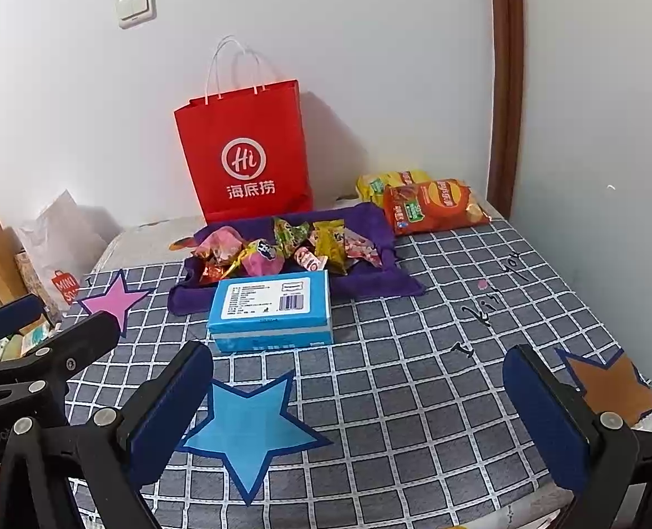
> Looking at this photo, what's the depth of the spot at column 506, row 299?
approx. 17.5 inches
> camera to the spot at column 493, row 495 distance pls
approx. 9.6 inches
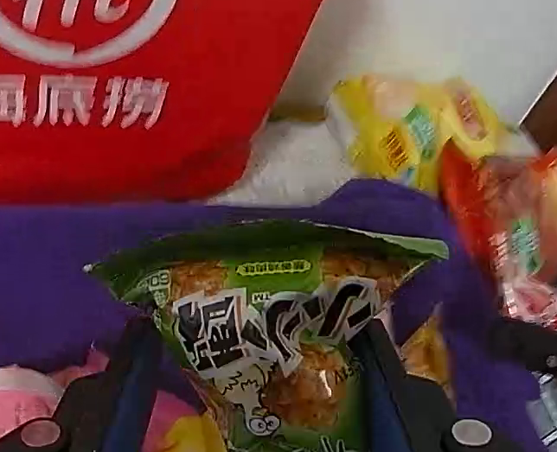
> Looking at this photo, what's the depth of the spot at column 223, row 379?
approx. 4.2 inches
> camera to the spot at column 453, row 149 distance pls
approx. 14.5 inches
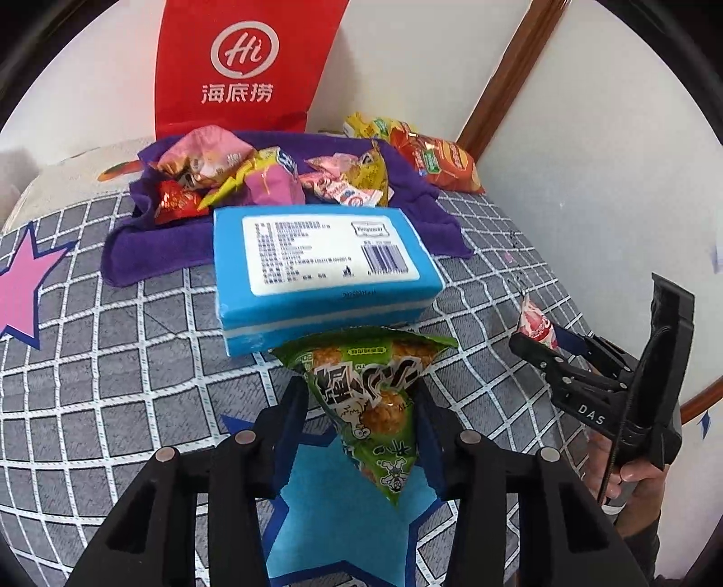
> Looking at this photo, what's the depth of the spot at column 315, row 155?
approx. 13.4 inches
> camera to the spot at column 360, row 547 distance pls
approx. 4.9 inches
